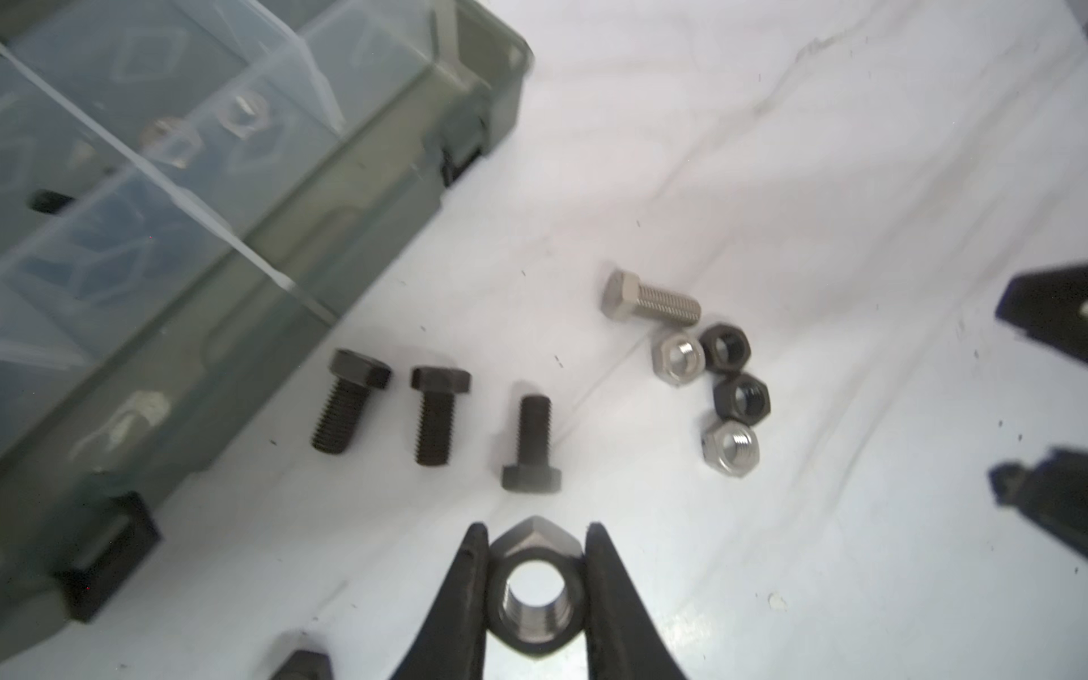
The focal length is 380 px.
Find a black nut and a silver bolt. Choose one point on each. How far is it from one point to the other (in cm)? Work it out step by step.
Black nut: pixel (742, 395), depth ≈ 20.4 cm
Silver bolt: pixel (629, 298), depth ≈ 18.7 cm
Difference in the image plane ≈ 8.0 cm
Depth difference = 20.4 - 18.7 = 1.7 cm
Total distance = √(difference in the image plane² + depth difference²) = √(8.0² + 1.7²) = 8.2 cm
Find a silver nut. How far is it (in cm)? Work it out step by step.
Position in the image: (678, 352)
Edge pixels: (657, 375), (698, 341)
Span in the image = √((698 - 657)² + (375 - 341)²) = 53 px
Physical span ≈ 2.8 cm
Distance = focal length · physical span / span in the image = 380 · 2.8 / 53 = 20.1 cm
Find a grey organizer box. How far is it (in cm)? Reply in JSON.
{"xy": [122, 390], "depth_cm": 16.5}
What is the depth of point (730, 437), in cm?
19.4
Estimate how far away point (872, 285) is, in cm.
24.0
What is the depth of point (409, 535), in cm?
17.0
